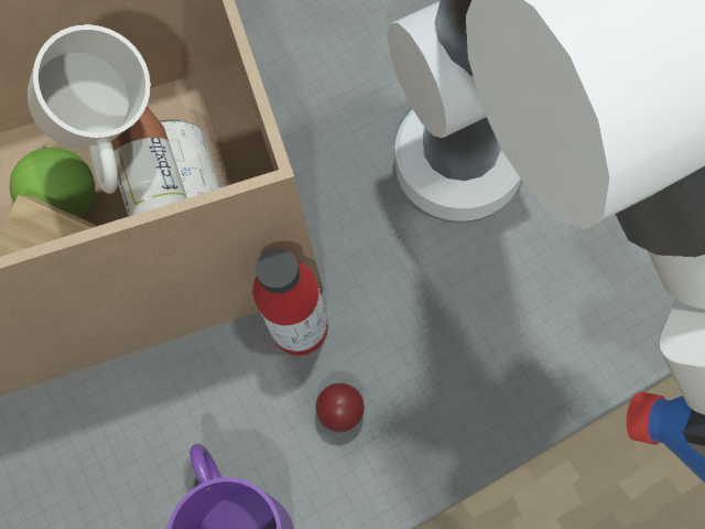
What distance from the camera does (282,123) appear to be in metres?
0.808

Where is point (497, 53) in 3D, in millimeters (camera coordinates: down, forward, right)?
(-74, 295, 51)

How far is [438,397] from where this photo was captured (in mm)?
706

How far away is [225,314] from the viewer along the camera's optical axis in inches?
28.47

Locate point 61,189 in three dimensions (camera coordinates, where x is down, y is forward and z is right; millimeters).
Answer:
(-64, 723, -246)

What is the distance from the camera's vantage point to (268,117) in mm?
557

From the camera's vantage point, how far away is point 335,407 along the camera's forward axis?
0.668 m

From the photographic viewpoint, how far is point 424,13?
1.943ft

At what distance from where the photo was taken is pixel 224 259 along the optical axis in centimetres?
62.1

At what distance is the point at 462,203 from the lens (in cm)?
73.1

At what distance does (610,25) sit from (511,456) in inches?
19.51

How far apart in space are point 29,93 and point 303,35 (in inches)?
12.44

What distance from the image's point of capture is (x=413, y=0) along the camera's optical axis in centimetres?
85.2

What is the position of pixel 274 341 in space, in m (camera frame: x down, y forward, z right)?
(0.065, 0.720, -0.066)
